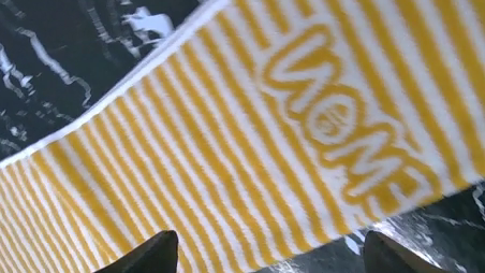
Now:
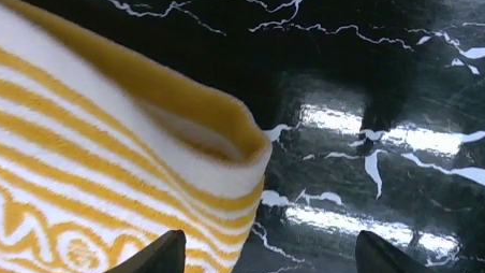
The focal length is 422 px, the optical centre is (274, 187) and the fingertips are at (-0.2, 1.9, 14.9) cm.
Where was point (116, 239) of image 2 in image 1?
[377, 123]
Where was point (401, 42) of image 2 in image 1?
out of view
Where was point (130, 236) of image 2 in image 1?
[391, 128]
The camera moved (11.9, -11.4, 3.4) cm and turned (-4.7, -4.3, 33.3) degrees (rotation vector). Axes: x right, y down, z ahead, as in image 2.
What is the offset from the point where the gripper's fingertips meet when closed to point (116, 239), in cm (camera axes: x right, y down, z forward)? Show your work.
Same point in image 1: (377, 123)
Lens distortion: small
Corrected for the turn = (377, 123) rotated by (4.7, 4.3, -33.3) degrees = (347, 30)
Disparity in x = 347 - 116 = 231 px
Pixels from centre = 347 - 274 = 73 px
Depth = (focal length × move right - pixels from centre × move ahead) / disparity = (422 × 11.9 - 73 × 3.4) / 231 = (5021.8 - 248.2) / 231 = 4773.6 / 231 = 20.7 cm
Right of the camera = (x - centre x) × depth / focal length = (116 - 274) × 20.7 / 422 = -7.8 cm
Down from the camera = (y - centre y) × depth / focal length = (239 - 187) × 20.7 / 422 = 2.6 cm
From the fingertips = (right, down, depth) - fingertips = (-7.8, 2.6, 20.7) - (-0.2, 1.9, 14.9) = (-7.6, 0.7, 5.8) cm
Would the fingertips close on that exact spot? no
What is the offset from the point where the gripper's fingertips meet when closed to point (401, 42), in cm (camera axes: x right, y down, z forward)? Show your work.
Same point in image 1: out of view, so can't triangulate
Depth ≈ 13.8 cm
Right of the camera = (x - centre x) × depth / focal length = (401 - 274) × 13.8 / 422 = 4.2 cm
Down from the camera = (y - centre y) × depth / focal length = (42 - 187) × 13.8 / 422 = -4.7 cm
From the fingertips = (right, down, depth) - fingertips = (4.2, -4.7, 13.8) - (-0.2, 1.9, 14.9) = (4.4, -6.6, -1.1) cm
Would the fingertips close on that exact spot? no
